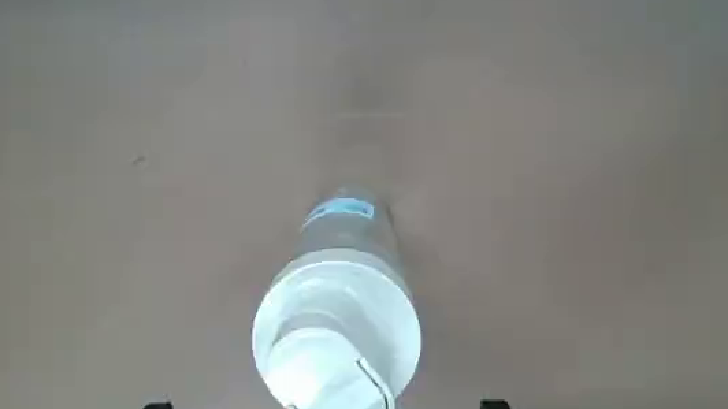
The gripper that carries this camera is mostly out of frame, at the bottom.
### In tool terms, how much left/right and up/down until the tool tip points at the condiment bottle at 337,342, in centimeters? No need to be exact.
Right 0 centimetres, up 2 centimetres.

